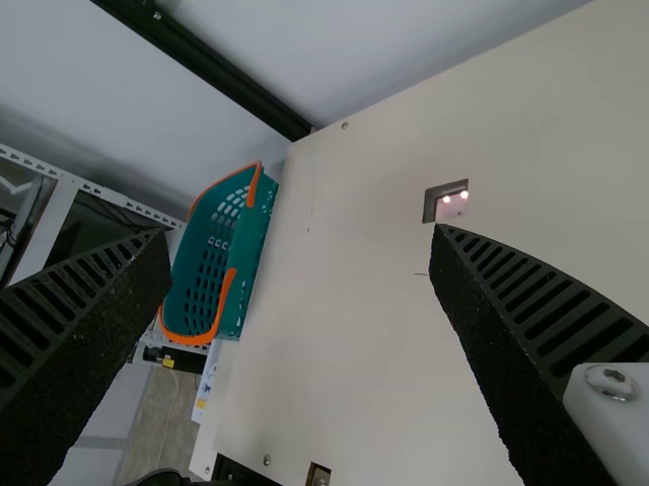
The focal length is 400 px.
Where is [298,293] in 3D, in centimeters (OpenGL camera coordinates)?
(-4.3, -8.2, -64.7)

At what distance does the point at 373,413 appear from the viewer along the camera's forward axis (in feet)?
1.527

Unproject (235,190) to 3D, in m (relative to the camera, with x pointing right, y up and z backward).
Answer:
(-0.211, 0.123, -0.943)

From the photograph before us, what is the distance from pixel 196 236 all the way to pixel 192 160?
11.03 inches

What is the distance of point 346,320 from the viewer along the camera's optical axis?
21.70 inches

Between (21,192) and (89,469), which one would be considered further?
(89,469)

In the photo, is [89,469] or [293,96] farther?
[89,469]

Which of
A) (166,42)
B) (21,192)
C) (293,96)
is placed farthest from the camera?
(21,192)

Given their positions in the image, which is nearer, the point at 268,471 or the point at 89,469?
the point at 268,471

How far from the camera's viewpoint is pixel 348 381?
0.510 metres

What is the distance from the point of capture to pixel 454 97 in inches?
21.78

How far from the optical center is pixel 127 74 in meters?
0.813

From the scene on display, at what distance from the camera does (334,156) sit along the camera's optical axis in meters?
0.715

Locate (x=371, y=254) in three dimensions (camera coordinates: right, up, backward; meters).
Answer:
(0.065, -0.017, -0.561)

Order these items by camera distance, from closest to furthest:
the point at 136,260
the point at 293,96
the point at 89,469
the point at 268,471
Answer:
1. the point at 136,260
2. the point at 268,471
3. the point at 293,96
4. the point at 89,469

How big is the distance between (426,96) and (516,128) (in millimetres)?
174

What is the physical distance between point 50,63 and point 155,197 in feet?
2.126

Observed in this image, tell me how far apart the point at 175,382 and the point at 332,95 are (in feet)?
7.413

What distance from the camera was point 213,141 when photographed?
0.995 meters

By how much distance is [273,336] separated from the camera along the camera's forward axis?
653mm

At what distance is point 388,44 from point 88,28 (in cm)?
53.9

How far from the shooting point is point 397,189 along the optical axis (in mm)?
570

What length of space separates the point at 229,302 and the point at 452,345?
41.9 centimetres
